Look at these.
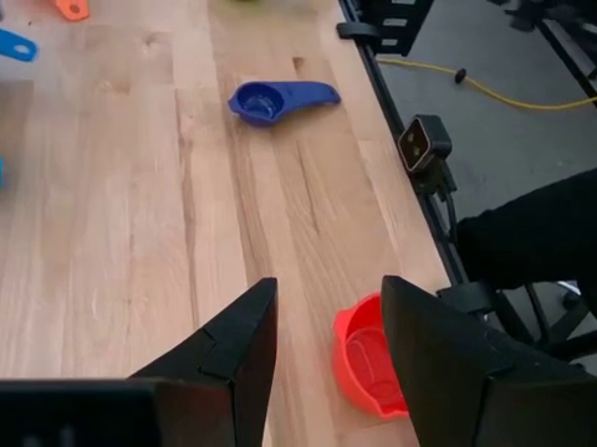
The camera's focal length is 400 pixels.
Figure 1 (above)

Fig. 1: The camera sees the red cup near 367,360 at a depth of 0.318m.
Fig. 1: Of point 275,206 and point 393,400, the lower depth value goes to point 393,400.
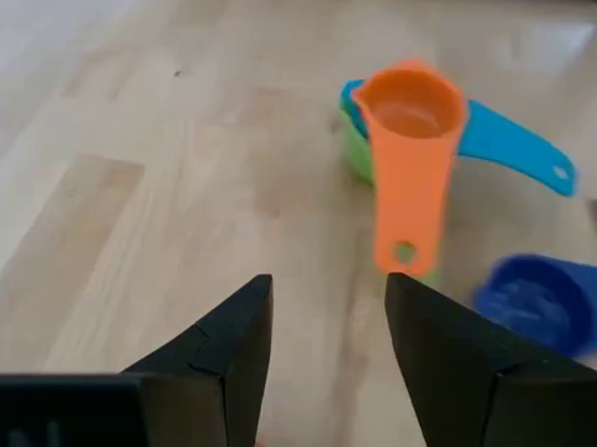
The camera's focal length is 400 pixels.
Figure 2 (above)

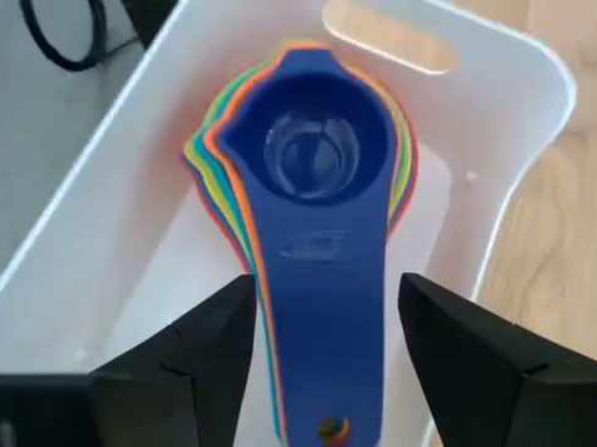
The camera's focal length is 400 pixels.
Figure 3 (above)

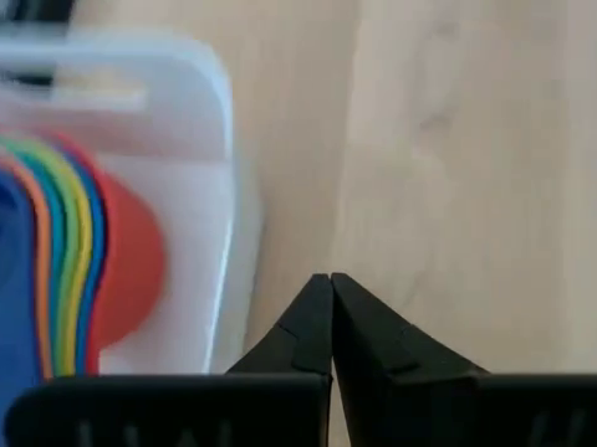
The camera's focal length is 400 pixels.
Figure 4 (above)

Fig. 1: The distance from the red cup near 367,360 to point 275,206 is 0.159m.
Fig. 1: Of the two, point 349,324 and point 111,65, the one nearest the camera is point 349,324.
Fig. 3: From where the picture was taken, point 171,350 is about 0.065m away.
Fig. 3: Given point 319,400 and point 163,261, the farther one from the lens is point 163,261.
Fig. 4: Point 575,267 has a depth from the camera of 0.156m.
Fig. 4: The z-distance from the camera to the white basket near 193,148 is 0.181m.
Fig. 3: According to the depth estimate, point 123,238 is 0.176m from the camera.
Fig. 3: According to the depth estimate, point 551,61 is 0.143m from the camera.
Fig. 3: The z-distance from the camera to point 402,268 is 0.200m.
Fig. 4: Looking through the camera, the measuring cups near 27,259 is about 0.102m away.
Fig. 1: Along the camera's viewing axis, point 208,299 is 0.324m out.
